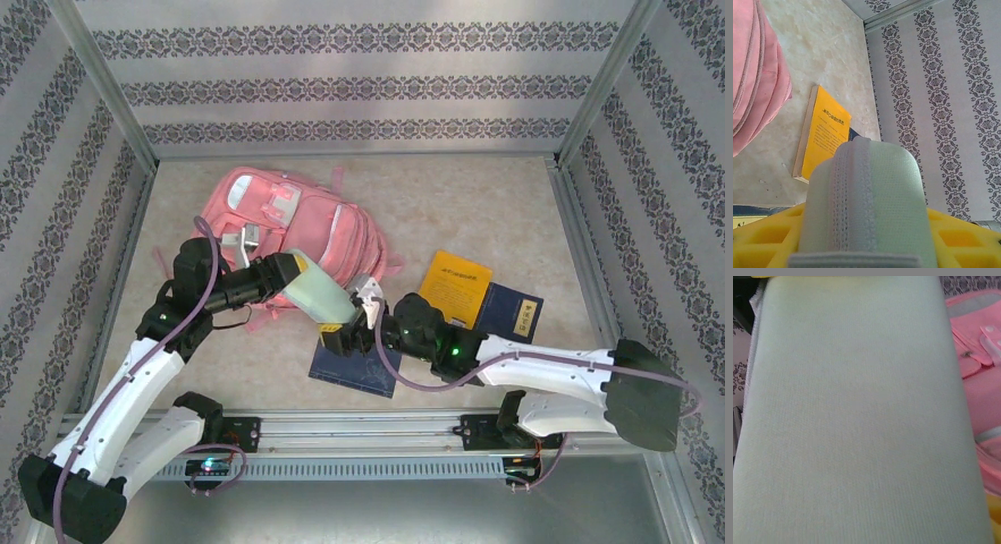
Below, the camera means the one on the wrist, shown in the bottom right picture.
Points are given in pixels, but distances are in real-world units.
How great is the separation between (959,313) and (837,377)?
409mm

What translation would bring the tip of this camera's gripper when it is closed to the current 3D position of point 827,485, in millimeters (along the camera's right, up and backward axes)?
(-4, 17, 38)

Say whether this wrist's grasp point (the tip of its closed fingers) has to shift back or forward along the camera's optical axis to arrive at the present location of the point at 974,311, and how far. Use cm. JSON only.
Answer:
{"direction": "forward", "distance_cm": 30.6}

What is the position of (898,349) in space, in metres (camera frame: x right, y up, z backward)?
(0.010, 0.020, -0.073)

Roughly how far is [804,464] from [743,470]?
0.017 metres

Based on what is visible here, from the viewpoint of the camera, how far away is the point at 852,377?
0.068 m

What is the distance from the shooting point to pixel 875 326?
78mm

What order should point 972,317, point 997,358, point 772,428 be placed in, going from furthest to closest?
point 972,317 → point 997,358 → point 772,428

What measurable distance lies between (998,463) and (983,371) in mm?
148

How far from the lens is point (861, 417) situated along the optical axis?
0.206ft

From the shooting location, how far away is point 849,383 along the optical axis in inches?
2.66

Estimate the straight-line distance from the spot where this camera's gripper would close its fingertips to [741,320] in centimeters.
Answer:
11.2

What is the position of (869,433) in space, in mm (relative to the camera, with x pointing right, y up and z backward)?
(1, -7, -61)

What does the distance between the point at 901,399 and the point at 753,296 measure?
0.108 metres

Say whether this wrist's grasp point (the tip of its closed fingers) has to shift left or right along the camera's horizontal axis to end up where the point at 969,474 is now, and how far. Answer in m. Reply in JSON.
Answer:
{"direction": "right", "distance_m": 0.033}

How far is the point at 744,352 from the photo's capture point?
539 millimetres

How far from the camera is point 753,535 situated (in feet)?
0.161

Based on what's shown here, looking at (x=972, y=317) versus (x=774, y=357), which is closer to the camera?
(x=774, y=357)

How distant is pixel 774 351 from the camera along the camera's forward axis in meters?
0.071

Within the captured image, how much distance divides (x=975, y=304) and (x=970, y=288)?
32.9cm

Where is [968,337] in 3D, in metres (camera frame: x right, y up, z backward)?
(0.162, 0.116, -0.361)

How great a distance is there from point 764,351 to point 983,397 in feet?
0.908

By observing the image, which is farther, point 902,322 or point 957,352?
point 957,352

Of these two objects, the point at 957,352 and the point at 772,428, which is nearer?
the point at 772,428

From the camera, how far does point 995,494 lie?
21.8cm

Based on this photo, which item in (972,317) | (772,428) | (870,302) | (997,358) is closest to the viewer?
(772,428)

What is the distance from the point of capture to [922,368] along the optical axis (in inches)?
2.78
